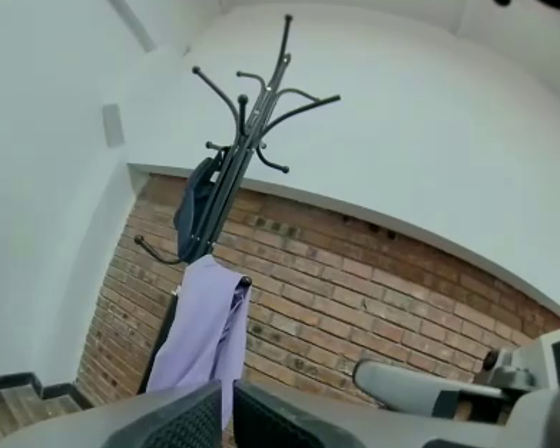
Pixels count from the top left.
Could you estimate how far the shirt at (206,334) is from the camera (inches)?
The shirt at (206,334) sits 11.6 inches from the camera.

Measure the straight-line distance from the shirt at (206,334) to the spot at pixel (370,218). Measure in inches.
Straight-line distance, the shirt at (206,334) to the spot at pixel (370,218): 27.2 inches.

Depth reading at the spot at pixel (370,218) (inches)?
The distance between the lens and the spot at pixel (370,218) is 31.4 inches.

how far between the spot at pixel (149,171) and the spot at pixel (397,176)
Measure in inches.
The 3D distance between the spot at pixel (149,171) and the spot at pixel (397,176) comes to 42.6 inches.

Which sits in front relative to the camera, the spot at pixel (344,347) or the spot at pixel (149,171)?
Between the spot at pixel (344,347) and the spot at pixel (149,171), the one closer to the camera is the spot at pixel (344,347).

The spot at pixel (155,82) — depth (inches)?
The distance from the camera to the spot at pixel (155,82) comes out to 40.8 inches.

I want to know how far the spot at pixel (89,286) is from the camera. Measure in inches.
In camera coordinates, the spot at pixel (89,286) has a depth of 30.9 inches.

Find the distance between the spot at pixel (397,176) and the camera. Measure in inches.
Measured from the camera, the spot at pixel (397,176) is 30.9 inches away.

